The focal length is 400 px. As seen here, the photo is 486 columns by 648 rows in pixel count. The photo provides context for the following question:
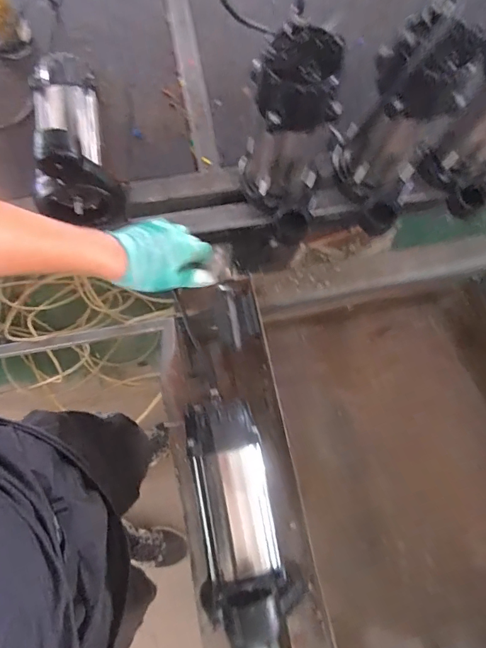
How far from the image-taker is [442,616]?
2.085ft

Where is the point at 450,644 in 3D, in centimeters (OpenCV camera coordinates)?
(31.6, 49.0, 61.1)

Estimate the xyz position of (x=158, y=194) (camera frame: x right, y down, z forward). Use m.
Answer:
(-0.133, -0.203, 0.631)

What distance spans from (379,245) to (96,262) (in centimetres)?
41.5

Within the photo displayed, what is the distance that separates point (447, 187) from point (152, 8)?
1.948ft

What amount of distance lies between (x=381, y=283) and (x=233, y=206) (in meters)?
0.27

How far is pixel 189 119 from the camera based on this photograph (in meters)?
0.67

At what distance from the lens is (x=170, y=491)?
47.48 inches

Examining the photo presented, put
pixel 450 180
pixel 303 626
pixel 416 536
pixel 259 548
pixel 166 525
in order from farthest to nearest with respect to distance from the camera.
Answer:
pixel 166 525, pixel 416 536, pixel 450 180, pixel 303 626, pixel 259 548

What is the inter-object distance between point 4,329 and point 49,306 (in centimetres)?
15.2

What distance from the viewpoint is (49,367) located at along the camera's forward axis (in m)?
1.26

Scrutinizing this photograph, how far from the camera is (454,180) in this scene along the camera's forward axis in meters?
0.63

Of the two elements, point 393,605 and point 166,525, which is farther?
point 166,525

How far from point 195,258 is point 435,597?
2.171 feet

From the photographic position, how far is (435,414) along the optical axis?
29.63 inches

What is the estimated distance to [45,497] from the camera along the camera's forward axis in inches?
14.09

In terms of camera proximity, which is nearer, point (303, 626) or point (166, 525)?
point (303, 626)

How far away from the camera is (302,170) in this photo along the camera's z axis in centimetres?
58.3

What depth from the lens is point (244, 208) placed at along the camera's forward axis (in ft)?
2.06

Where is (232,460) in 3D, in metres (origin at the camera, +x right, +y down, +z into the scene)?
(-0.012, 0.158, 0.461)

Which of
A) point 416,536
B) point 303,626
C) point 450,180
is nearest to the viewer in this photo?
point 303,626

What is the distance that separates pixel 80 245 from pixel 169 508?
0.98m

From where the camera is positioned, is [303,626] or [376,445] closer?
[303,626]
